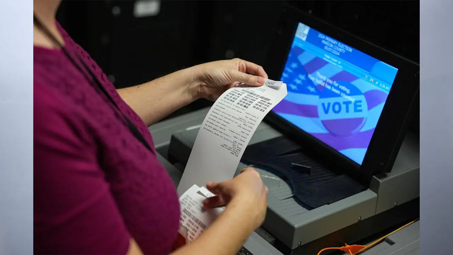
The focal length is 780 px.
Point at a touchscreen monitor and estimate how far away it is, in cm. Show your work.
Pixel: (334, 90)
Opposite edges: (297, 28), (367, 148)
Span in the image = sqrt((367 - 297)^2 + (148 - 28)^2) = 139 px
True span: about 30.1 cm
Distance from the camera = focal length * true span / span in the image = 780 * 30.1 / 139 = 168.9 cm
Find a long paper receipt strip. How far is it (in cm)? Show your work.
Pixel: (222, 149)
Opposite edges: (180, 232), (267, 80)
Span in the image = sqrt((267 - 180)^2 + (232 - 80)^2) = 175 px
True span: about 34.7 cm
Distance from the camera = focal length * true span / span in the image = 780 * 34.7 / 175 = 154.7 cm
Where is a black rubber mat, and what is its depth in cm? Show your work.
Pixel: (299, 177)
Opposite edges: (248, 146), (349, 196)
Span in the image = sqrt((349 - 248)^2 + (196 - 146)^2) = 113 px
True span: about 24.4 cm
Distance from the camera = focal length * true span / span in the image = 780 * 24.4 / 113 = 168.4 cm
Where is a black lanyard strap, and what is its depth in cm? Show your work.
Pixel: (97, 81)
Opposite edges: (33, 15), (153, 152)
Span in the image = sqrt((153 - 33)^2 + (152 - 15)^2) = 182 px
True span: about 28.3 cm
Distance from the camera = focal length * true span / span in the image = 780 * 28.3 / 182 = 121.3 cm
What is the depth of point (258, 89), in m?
1.625
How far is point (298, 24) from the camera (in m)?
1.758
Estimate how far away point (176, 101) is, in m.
1.705
